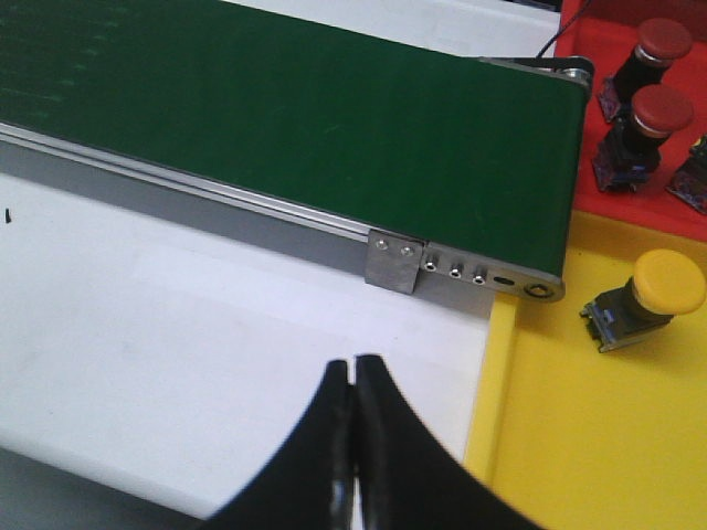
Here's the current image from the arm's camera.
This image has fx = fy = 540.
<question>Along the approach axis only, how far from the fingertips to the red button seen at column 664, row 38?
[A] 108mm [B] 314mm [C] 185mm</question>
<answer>[B]</answer>
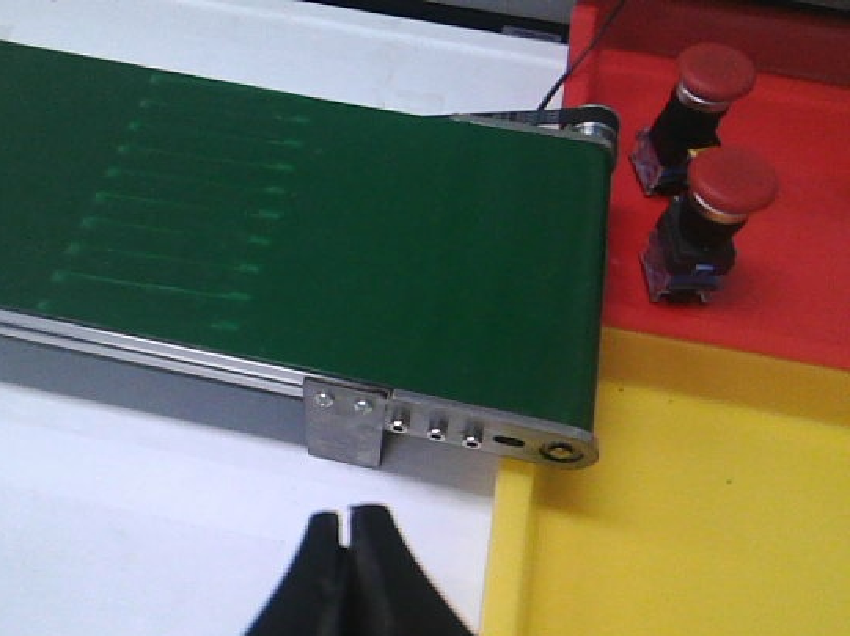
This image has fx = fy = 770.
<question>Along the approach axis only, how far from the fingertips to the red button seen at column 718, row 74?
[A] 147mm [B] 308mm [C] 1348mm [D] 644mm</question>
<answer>[B]</answer>
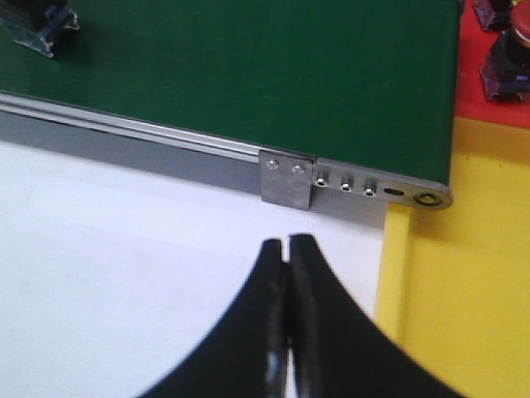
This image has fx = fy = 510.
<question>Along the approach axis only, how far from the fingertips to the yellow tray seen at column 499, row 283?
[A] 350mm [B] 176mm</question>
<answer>[B]</answer>
